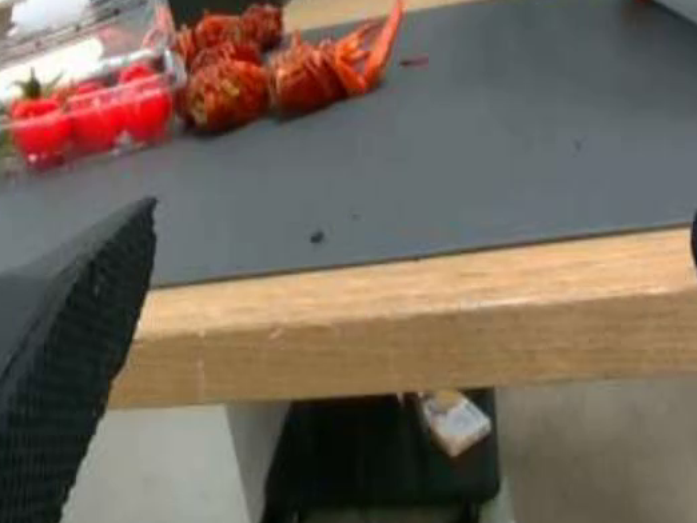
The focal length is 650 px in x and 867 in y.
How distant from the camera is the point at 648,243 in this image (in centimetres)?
19.5

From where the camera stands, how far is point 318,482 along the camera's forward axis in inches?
50.04

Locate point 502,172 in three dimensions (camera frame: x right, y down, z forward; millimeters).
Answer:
(62, -27, 256)

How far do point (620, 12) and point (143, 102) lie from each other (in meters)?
0.31

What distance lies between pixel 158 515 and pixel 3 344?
4.123ft

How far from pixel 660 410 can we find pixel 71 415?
1.43 metres

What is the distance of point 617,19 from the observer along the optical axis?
1.350ft

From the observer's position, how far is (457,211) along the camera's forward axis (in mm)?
236

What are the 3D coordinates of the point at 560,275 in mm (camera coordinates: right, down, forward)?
(63, 3, 191)

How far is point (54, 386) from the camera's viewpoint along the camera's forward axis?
85 millimetres

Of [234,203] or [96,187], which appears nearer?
[234,203]

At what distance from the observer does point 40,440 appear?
8.2 centimetres

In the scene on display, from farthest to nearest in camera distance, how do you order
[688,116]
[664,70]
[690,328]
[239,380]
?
[664,70], [688,116], [239,380], [690,328]

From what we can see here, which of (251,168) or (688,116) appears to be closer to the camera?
(688,116)

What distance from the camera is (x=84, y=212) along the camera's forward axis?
31.6cm

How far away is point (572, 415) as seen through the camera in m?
1.37

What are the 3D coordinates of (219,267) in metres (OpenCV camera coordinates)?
(-0.047, 0.001, 0.240)

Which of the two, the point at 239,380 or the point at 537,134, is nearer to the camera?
the point at 239,380

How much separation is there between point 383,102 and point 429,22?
189mm

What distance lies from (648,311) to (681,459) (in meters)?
1.21

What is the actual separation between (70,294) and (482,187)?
0.18 metres

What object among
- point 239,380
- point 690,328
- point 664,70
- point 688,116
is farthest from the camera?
point 664,70

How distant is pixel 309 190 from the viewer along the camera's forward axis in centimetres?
28.1
